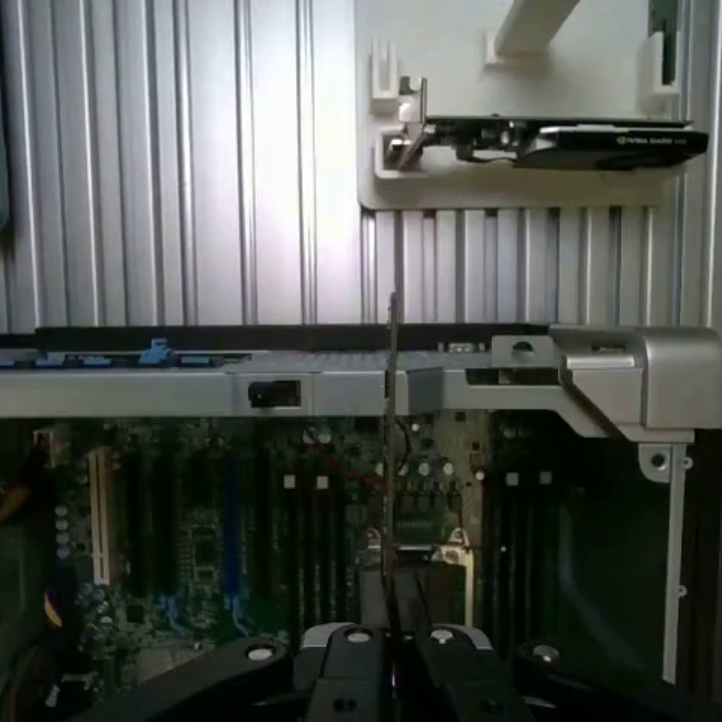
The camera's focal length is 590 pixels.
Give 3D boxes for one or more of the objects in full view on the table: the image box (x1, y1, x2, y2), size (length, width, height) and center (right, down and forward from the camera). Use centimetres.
white plastic holder: [370, 38, 399, 116]; [4.8, 1.5, 2.6]; [1.4, -17.5, 36.5] cm

